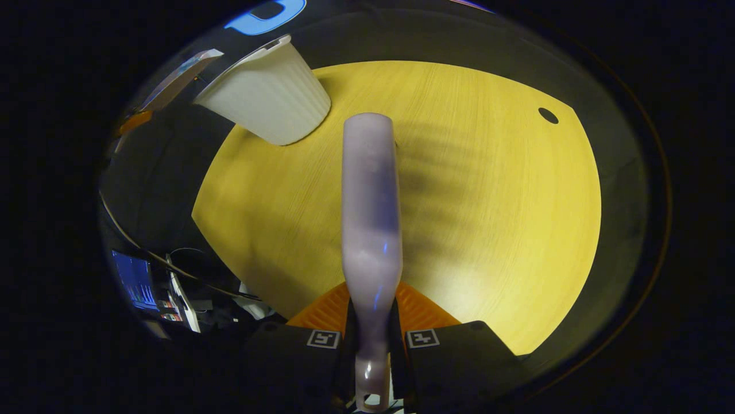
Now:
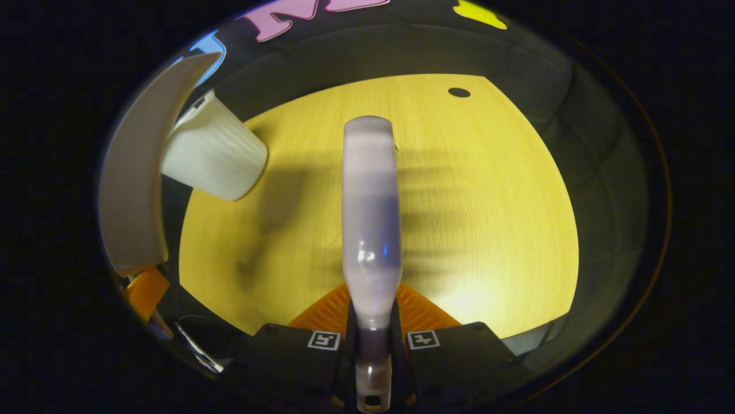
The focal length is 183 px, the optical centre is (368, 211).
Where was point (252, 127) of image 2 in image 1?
[320, 76]
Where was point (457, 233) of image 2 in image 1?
[500, 254]
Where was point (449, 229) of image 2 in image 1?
[495, 248]
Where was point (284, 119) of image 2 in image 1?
[356, 76]
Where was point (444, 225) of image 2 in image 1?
[492, 243]
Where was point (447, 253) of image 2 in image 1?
[483, 270]
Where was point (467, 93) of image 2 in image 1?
[555, 120]
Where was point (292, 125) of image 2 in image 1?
[364, 84]
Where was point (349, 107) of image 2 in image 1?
[435, 86]
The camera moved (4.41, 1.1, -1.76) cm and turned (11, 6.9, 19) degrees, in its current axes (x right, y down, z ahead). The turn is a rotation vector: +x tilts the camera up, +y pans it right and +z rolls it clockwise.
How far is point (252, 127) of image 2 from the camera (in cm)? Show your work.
In image 1: (320, 76)
Lens distortion: too large to triangulate
Depth by eye ≈ 38.9 cm
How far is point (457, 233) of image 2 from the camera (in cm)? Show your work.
In image 1: (500, 254)
Lens distortion: too large to triangulate
Depth by eye ≈ 19.2 cm
